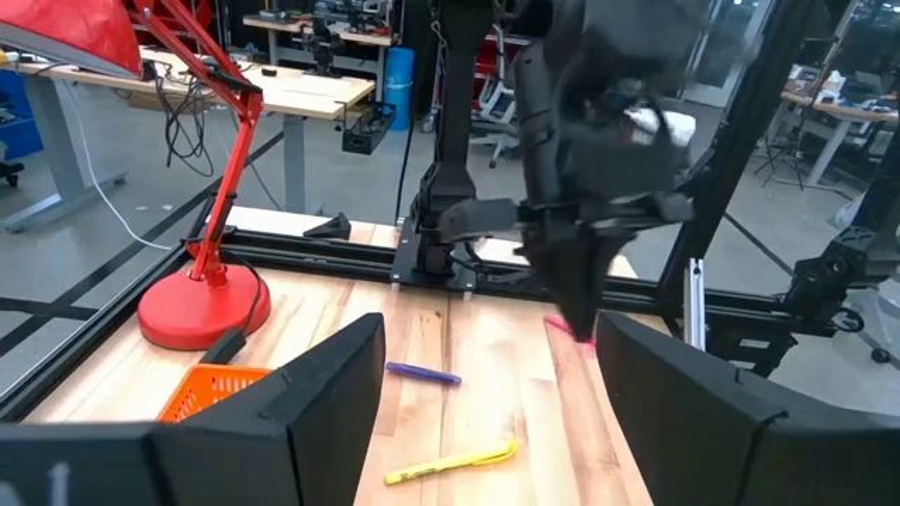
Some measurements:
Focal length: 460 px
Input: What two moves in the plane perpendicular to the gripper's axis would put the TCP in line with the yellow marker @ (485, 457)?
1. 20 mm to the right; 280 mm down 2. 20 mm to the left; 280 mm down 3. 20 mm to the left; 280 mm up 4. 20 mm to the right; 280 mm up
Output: 1.
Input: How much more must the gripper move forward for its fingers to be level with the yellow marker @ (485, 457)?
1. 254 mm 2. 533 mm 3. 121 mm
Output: 1.
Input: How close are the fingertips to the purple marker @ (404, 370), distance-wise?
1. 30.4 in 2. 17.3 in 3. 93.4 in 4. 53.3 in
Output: 2.
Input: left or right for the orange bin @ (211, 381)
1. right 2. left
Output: 2.
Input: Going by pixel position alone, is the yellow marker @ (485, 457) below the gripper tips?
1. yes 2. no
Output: 1.
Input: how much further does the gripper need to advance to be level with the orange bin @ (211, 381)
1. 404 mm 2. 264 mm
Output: 2.
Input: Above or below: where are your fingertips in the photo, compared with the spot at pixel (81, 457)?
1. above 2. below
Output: 1.
